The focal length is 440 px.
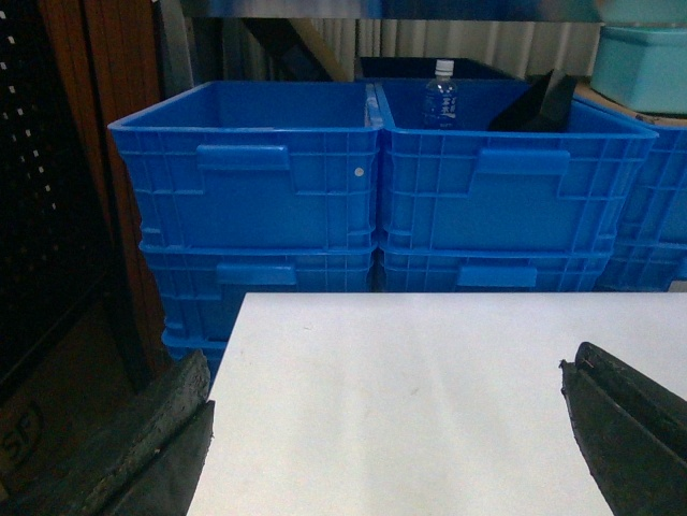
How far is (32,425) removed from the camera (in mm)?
868

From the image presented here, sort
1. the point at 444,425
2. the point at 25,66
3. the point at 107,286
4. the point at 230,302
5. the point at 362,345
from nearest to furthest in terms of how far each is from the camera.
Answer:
the point at 444,425, the point at 362,345, the point at 230,302, the point at 25,66, the point at 107,286

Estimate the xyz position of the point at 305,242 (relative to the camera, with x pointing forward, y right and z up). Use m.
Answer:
(0.563, -0.063, 0.033)

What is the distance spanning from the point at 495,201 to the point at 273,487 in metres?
0.402

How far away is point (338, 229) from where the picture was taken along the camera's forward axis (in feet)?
1.822

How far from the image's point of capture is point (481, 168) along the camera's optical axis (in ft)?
1.655

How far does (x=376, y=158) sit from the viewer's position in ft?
1.716

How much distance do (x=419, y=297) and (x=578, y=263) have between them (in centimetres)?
22.2

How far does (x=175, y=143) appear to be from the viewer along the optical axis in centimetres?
49.4

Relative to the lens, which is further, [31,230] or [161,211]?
[31,230]

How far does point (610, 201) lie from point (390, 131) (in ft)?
0.959

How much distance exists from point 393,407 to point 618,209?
1.282 ft

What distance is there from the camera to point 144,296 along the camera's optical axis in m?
1.073

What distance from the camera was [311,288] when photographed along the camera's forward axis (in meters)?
0.598

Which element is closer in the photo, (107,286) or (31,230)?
(31,230)

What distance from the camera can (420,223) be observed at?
558 mm

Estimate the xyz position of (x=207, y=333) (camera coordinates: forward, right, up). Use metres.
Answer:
(0.644, -0.217, -0.097)
